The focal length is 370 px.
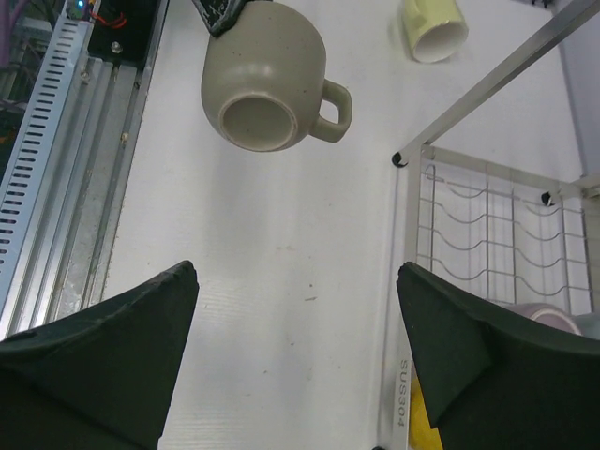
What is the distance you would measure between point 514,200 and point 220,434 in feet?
1.709

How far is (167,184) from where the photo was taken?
1.454 feet

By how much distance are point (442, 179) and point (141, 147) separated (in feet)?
1.371

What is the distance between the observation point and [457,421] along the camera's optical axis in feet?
0.311

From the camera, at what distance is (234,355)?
406 mm

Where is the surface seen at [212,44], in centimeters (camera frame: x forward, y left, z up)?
(18.1, 4.5, 9.2)

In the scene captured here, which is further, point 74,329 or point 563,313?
point 563,313

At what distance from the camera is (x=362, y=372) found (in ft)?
1.421

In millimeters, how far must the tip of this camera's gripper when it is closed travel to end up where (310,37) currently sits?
121

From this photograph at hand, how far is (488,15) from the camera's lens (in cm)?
67.6

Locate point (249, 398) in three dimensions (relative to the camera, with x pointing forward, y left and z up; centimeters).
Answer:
(39.7, 5.6, -18.7)

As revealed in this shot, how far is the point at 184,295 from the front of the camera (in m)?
0.131

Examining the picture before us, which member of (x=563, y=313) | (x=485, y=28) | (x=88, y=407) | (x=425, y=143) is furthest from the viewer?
(x=485, y=28)

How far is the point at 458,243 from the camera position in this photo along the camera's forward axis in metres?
0.515

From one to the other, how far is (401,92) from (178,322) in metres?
0.547

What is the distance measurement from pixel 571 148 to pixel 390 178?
0.361 m

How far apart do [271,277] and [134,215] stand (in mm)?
176

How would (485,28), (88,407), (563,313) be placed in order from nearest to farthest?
1. (88,407)
2. (563,313)
3. (485,28)

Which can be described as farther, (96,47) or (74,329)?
(96,47)

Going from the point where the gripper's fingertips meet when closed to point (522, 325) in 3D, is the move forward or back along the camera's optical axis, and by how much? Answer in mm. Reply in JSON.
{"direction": "back", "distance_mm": 66}

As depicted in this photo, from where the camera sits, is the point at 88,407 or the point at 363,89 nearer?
the point at 88,407

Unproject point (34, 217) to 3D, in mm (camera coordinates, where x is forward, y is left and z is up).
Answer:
(401, 297, 11)

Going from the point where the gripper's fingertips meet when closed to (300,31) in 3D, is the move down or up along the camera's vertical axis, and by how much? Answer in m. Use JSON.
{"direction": "up", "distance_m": 0.116}

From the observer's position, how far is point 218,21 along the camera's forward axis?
0.174m

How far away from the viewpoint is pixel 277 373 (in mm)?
411

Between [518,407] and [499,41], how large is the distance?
770 mm

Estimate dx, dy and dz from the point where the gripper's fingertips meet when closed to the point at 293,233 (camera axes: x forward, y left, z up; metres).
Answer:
(0.314, 0.008, 0.010)
